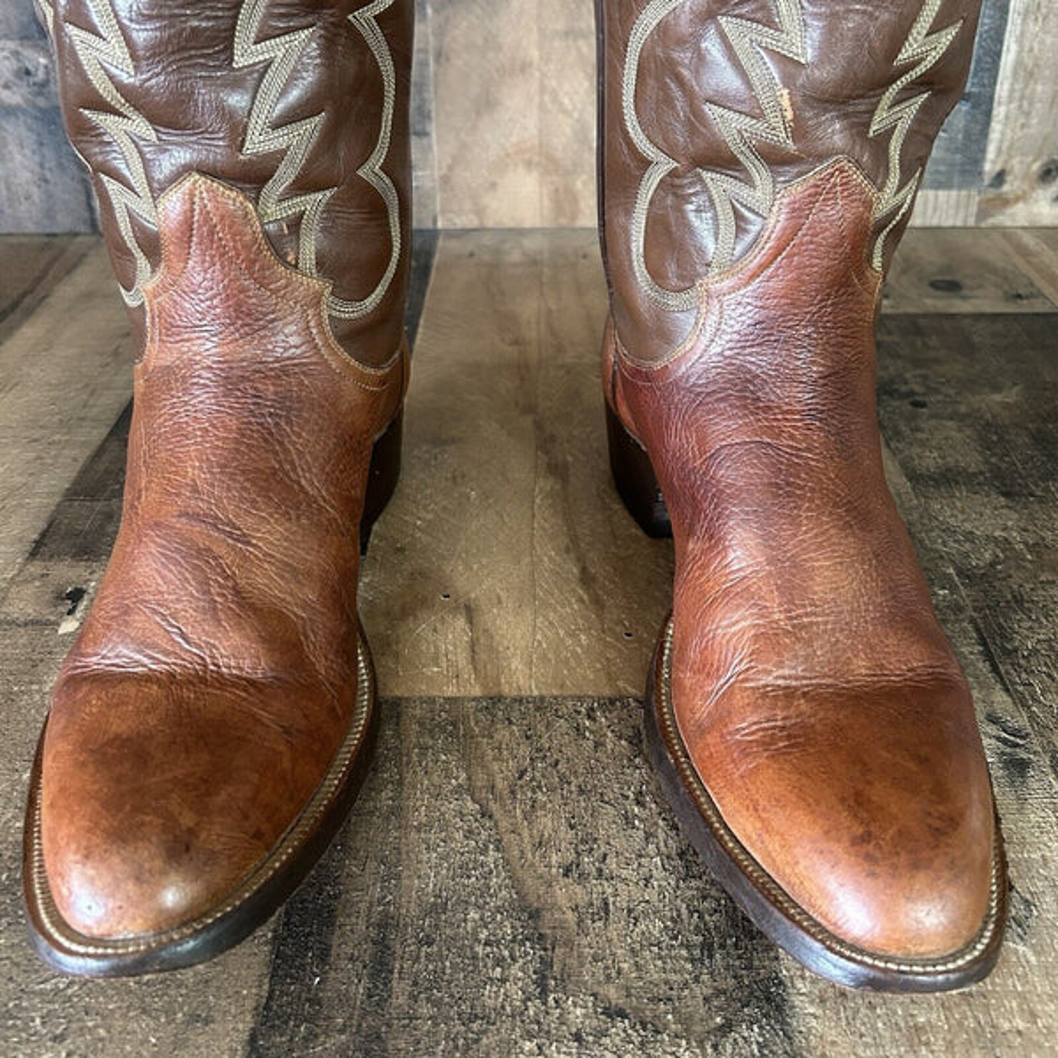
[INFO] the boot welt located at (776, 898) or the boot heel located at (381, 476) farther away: The boot heel
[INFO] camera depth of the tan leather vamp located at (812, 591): 559mm
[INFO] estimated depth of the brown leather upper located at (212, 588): 562mm
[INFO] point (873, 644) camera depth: 550mm
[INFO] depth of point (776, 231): 570mm
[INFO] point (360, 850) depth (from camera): 553mm
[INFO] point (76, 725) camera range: 536mm
